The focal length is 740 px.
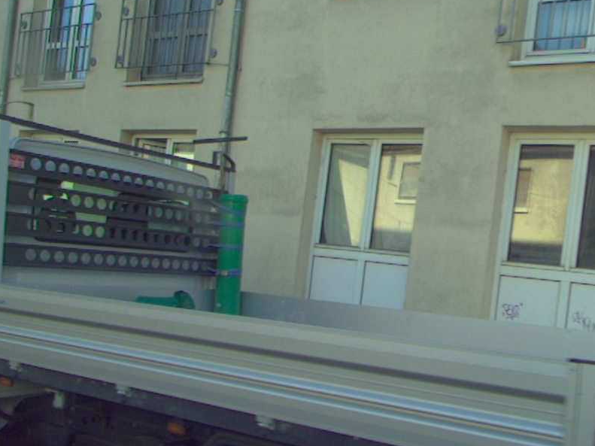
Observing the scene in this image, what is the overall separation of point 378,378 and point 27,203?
276cm

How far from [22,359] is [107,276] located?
1181 mm

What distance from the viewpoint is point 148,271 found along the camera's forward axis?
5.40 m

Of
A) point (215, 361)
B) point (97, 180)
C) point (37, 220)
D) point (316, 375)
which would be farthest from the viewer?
point (97, 180)

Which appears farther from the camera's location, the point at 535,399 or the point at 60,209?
the point at 60,209

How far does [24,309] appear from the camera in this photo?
4.14 meters

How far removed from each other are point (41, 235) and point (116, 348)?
50.5 inches

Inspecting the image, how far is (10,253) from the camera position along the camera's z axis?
14.9 ft

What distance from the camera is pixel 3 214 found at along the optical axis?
4506 mm

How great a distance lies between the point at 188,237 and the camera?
5.73m

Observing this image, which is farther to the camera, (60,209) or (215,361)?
(60,209)

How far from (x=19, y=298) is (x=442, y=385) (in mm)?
2527

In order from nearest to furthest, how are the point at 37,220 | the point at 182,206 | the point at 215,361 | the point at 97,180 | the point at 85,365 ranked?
1. the point at 215,361
2. the point at 85,365
3. the point at 37,220
4. the point at 97,180
5. the point at 182,206

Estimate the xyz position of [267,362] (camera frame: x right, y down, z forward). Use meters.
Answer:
(-0.12, 0.58, 3.13)

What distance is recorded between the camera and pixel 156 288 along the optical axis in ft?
17.8

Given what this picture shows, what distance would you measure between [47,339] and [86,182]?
48.6 inches

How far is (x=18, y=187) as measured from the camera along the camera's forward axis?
180 inches

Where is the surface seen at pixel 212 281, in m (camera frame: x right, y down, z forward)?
(-0.67, 0.47, 6.01)

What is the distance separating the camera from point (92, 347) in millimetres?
3764

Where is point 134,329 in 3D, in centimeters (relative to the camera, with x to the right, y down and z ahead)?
(-78, 50, 364)

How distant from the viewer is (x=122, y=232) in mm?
5282

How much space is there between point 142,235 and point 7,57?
695cm

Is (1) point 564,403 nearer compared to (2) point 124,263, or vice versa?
(1) point 564,403
